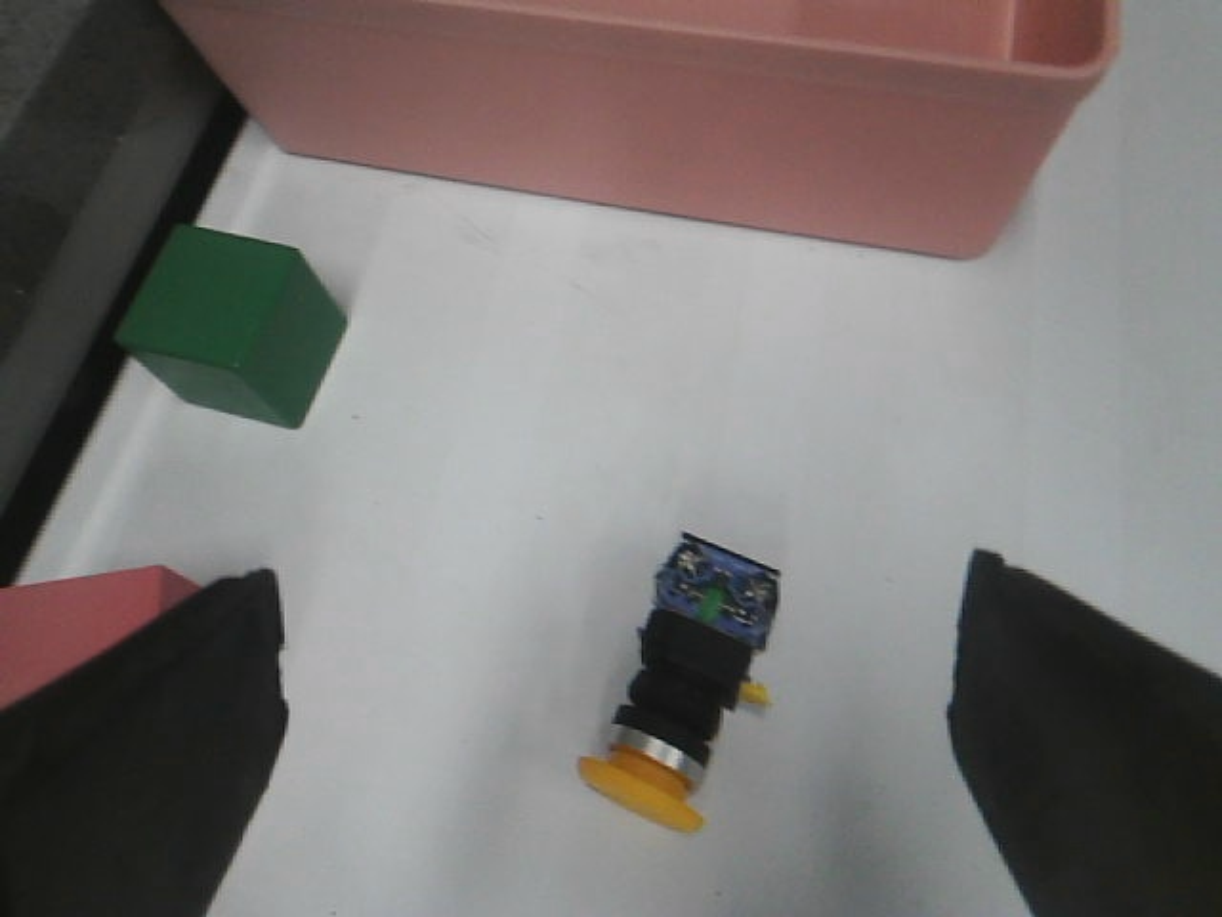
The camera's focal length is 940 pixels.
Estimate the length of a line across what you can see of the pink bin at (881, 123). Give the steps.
True span ≈ 28.6 cm
Edges: (266, 127), (1062, 127)
Span in pixels = 1062 - 266 = 796 px
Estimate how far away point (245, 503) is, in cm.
33.3
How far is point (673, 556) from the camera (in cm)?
28.7
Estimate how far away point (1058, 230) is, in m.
0.35
